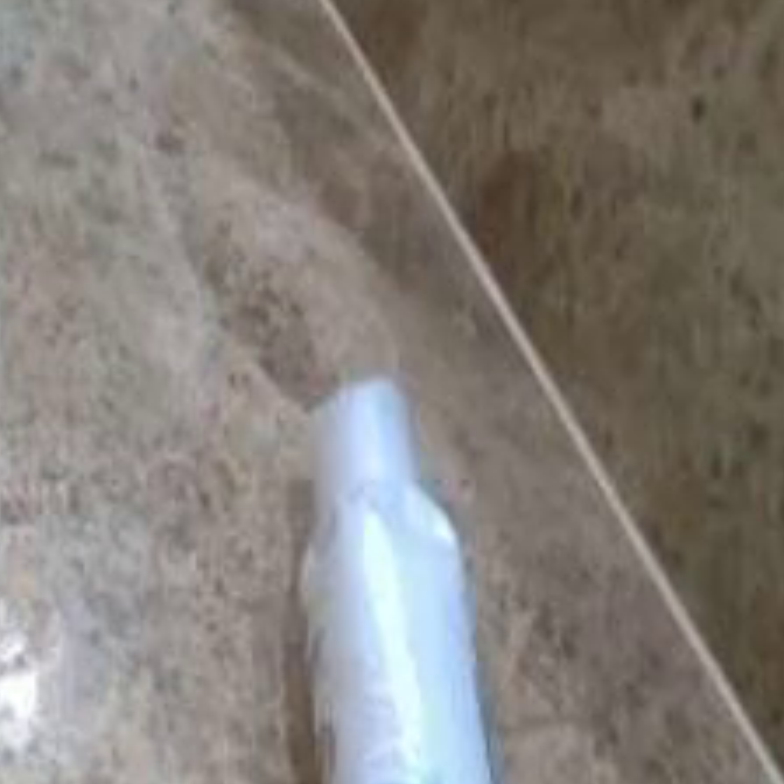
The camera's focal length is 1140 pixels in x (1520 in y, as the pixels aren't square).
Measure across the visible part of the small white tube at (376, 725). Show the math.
Real size ≈ 3.3 cm
Edge pixels: (320, 733), (480, 712)
Size in pixels = √((480 - 320)² + (733 - 712)²) = 161 px
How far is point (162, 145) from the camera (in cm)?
36.5
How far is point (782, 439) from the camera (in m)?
0.30
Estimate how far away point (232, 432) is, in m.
0.31
